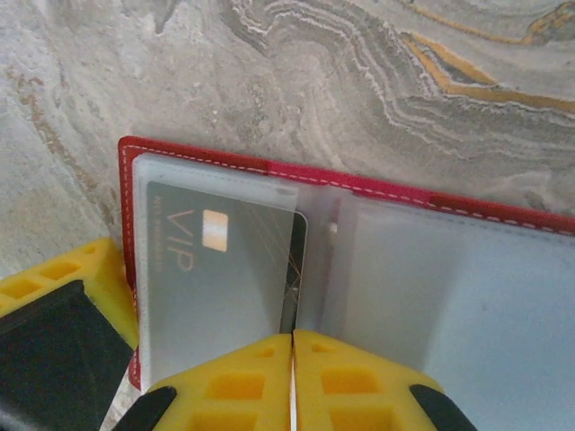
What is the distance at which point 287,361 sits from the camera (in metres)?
0.074

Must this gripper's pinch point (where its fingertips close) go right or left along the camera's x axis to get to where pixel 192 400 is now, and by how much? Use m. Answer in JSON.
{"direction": "left", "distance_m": 0.018}

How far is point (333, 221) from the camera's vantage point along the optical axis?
0.296 ft

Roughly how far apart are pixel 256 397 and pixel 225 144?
6.9 cm

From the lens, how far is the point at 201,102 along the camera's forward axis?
107 mm

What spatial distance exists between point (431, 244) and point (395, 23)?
0.050 metres

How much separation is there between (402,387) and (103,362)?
95 millimetres

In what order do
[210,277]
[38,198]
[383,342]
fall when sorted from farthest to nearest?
[38,198]
[210,277]
[383,342]

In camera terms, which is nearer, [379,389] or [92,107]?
[379,389]

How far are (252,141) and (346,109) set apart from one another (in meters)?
0.029

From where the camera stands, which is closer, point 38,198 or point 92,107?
point 92,107

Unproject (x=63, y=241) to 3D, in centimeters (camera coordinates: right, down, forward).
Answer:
(-10.4, 1.2, 16.1)

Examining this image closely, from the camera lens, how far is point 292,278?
0.099 metres

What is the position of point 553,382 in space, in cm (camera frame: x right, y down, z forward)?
(5.7, 3.6, 7.5)

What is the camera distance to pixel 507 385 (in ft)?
0.261

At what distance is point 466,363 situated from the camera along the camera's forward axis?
83 mm

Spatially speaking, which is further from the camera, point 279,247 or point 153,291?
point 153,291

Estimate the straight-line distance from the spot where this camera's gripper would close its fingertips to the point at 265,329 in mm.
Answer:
16

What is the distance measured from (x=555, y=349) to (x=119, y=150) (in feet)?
0.458

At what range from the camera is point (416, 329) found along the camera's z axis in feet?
0.282

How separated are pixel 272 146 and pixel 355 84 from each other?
2.8 centimetres

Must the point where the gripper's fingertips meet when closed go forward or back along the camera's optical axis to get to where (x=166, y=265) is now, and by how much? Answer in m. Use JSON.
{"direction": "forward", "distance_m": 0.026}

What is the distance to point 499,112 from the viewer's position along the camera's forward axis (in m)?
0.071

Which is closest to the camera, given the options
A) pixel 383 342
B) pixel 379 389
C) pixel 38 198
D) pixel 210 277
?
pixel 379 389

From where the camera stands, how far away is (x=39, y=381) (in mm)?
92

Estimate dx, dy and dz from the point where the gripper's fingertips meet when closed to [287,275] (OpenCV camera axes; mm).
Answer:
(-2, -19, 6)

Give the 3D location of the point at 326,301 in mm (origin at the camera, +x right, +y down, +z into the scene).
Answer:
(10, 23, 96)
